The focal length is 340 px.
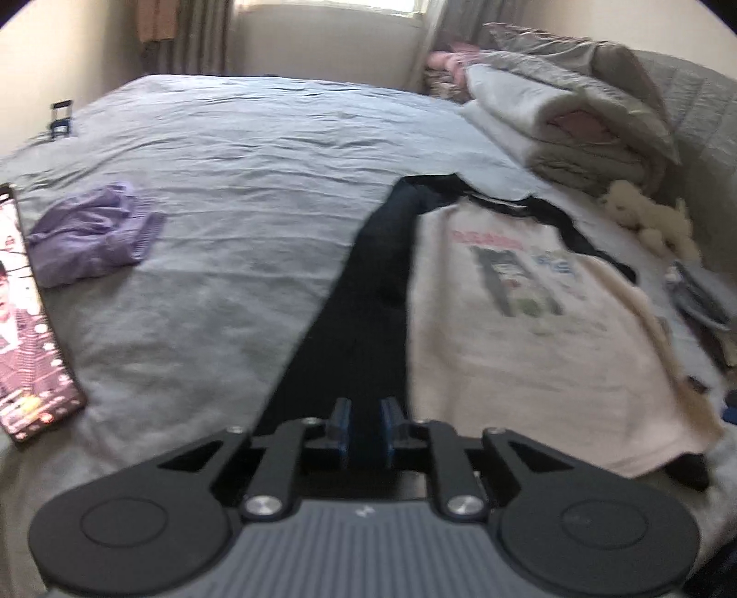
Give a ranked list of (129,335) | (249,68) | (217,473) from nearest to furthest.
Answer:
(217,473) → (129,335) → (249,68)

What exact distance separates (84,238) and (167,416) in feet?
0.723

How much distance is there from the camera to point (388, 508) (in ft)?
0.196

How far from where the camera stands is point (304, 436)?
94 mm

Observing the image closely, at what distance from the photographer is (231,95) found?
2.509ft

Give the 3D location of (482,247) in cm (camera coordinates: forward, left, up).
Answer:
(33.8, -12.4, 7.9)

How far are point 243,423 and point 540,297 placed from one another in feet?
0.897

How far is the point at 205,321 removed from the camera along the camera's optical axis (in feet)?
0.768

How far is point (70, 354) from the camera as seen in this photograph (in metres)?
0.195

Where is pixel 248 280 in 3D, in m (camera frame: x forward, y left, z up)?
(0.268, 0.094, 0.035)

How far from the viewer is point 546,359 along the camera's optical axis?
245 millimetres

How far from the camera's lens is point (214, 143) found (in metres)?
0.484

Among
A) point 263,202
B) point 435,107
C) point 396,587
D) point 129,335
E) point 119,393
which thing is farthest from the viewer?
point 435,107

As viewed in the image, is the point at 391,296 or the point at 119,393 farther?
the point at 391,296

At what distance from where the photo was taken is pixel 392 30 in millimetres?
1707

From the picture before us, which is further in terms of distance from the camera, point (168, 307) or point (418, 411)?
point (168, 307)

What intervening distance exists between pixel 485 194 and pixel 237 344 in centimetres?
36.9

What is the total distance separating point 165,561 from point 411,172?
1.646 ft

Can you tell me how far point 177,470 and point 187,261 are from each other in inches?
9.92

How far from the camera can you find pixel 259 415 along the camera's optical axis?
192mm

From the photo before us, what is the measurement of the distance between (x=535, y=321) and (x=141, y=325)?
1.056ft

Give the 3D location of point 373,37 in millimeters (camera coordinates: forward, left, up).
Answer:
(1753, -67, 1957)
